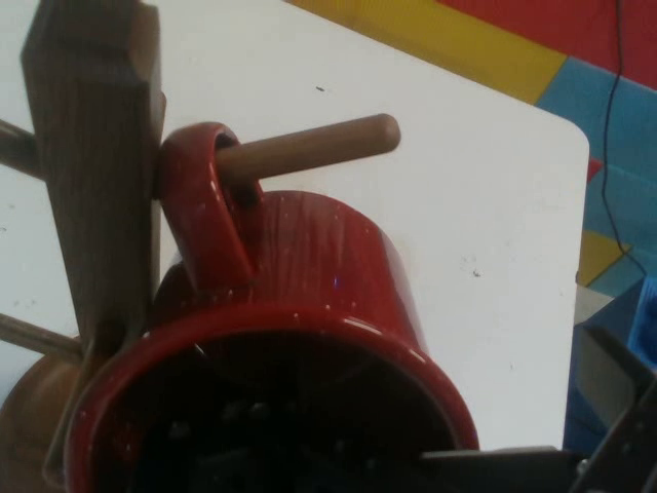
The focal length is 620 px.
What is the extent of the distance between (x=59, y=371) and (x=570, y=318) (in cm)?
38.1

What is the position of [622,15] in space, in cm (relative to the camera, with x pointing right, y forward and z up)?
(38.5, 82.1, 30.2)

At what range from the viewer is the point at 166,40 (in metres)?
0.563

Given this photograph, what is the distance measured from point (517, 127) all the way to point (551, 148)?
0.038m

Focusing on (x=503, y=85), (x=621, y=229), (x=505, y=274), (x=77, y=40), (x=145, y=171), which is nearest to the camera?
(x=77, y=40)

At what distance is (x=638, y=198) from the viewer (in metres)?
1.049

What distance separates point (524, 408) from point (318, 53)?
0.371 m

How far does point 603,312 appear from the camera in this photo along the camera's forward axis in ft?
3.211

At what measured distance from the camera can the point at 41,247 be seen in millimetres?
431

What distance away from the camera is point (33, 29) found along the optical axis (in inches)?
4.56

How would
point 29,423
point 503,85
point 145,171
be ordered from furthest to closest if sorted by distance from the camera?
point 503,85 > point 29,423 > point 145,171

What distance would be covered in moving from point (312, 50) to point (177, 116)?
16.0cm

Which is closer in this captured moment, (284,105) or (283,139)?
(283,139)

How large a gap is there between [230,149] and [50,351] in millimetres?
145

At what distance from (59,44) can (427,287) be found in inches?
15.93

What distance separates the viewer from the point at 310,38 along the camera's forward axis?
0.611m

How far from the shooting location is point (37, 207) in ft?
1.462

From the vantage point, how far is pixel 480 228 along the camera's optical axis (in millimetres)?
536

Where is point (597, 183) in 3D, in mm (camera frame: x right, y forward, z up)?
(449, 1046, 104)

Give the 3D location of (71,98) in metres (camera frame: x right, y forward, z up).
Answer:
(-0.049, 0.120, 0.028)

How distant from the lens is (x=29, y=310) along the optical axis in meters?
0.406

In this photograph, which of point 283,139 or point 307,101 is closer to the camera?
point 283,139

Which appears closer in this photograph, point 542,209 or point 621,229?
point 542,209
